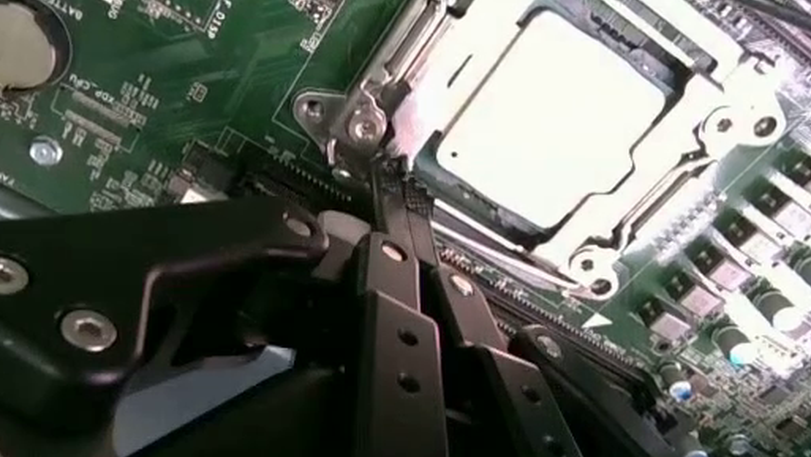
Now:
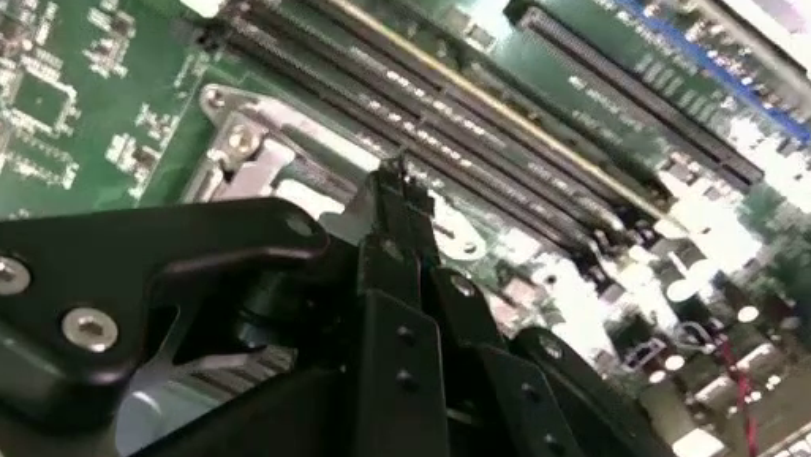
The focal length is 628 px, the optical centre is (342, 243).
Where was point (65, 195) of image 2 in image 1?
[207, 49]
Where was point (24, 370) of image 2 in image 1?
on the gripper
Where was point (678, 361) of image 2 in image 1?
out of view
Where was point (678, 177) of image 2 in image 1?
out of view
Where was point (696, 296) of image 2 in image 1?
out of view
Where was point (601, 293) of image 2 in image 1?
out of view
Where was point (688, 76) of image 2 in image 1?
out of view
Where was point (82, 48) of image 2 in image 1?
out of view
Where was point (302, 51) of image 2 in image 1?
out of view
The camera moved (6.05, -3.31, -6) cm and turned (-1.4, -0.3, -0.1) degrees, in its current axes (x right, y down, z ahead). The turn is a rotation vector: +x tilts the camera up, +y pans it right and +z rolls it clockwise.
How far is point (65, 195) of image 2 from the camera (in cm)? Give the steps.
Match in image 1: (207, 49)
Lens distortion: small
Corrected for the turn = (207, 49) rotated by (1.4, 0.3, 0.1) degrees = (210, 32)
Parallax in y = 32 - 195 = -163 px
Pixels from centre = 32 - 243 = -211 px
Depth = (focal length * move down - pixels from centre * move ahead) / parallax = (628 * (-3.31) - (-211) * (-6)) / (-163) = (-2078.68 - 1266) / (-163) = -3344.68 / (-163) = 20.5 cm
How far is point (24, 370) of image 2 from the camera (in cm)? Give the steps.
Match in image 1: it moves with the camera, so can't triangulate
Depth by eye ≈ 6.7 cm
